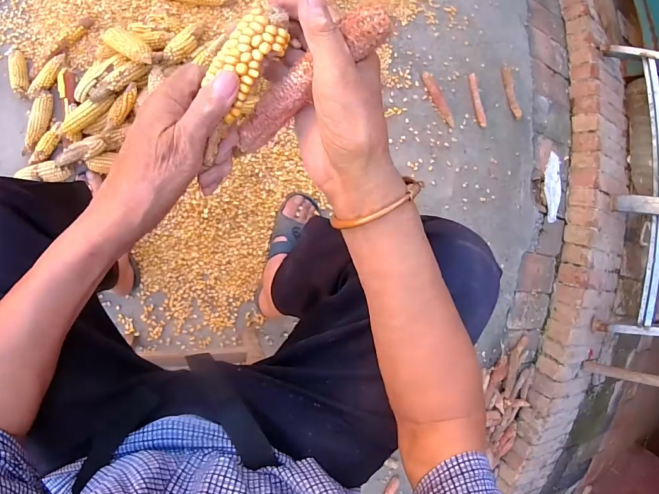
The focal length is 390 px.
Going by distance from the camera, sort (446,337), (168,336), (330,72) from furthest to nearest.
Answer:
(168,336), (446,337), (330,72)

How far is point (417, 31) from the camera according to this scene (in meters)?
0.806

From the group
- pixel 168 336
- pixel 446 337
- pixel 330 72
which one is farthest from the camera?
pixel 168 336

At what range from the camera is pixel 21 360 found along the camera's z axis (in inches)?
7.74

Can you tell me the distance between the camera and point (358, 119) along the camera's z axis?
209mm

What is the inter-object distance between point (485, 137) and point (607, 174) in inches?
18.21

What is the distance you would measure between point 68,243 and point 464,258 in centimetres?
31.3

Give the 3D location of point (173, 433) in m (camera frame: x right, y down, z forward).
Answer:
(-0.139, 0.175, 0.311)

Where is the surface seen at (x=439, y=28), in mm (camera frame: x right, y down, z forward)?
(290, -525, 816)

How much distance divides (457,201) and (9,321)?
0.888 meters

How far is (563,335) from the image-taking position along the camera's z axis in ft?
3.299

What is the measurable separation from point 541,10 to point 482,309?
44.99 inches

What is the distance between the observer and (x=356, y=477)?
406 mm

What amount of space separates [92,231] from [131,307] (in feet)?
1.831

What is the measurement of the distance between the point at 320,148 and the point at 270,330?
1.954ft

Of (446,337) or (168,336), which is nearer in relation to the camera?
(446,337)

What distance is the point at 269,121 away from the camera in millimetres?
256

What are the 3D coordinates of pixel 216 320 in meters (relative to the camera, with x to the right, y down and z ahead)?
(-0.224, 0.148, 0.744)

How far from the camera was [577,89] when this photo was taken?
0.948m

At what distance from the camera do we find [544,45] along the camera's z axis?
37.33 inches

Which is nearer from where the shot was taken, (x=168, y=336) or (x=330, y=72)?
(x=330, y=72)

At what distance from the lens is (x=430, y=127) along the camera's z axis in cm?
84.7
